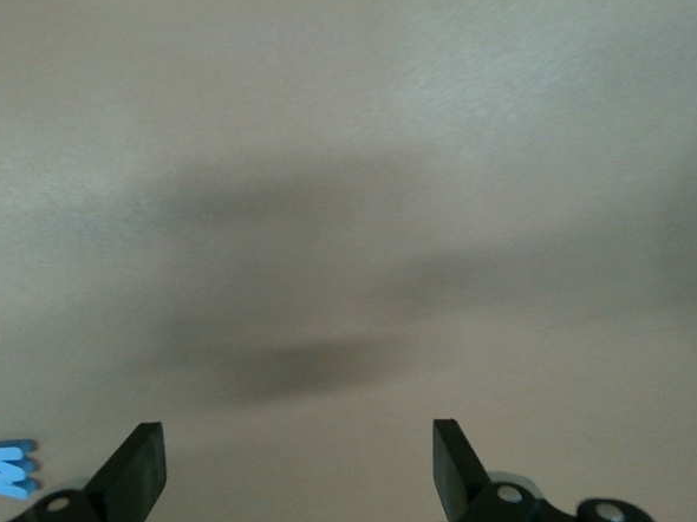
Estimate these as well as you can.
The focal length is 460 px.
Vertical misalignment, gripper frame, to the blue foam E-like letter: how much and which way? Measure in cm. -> down 9.4
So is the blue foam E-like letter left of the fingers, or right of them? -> left
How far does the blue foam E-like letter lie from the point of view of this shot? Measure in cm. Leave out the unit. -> 28.8
